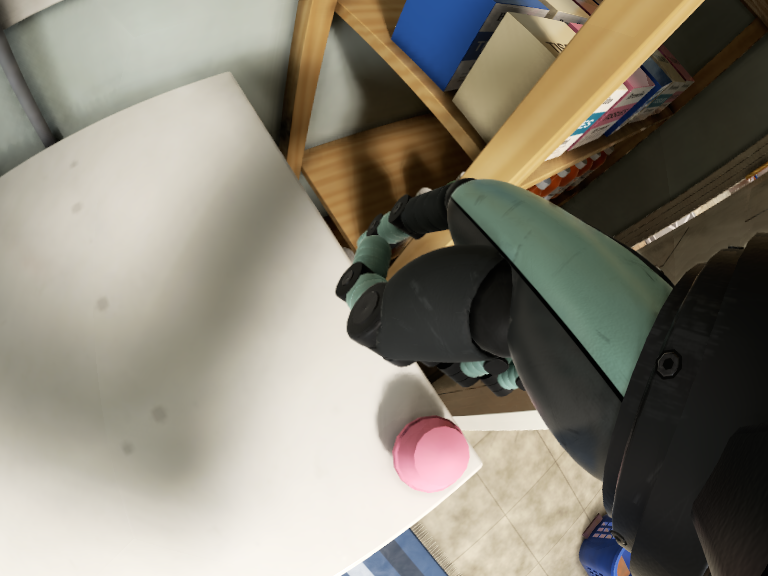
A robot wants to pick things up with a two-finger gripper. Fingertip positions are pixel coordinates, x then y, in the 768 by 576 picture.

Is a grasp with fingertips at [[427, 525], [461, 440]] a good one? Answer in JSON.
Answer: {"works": false, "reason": "slips"}

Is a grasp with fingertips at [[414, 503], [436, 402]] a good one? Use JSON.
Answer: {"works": true}

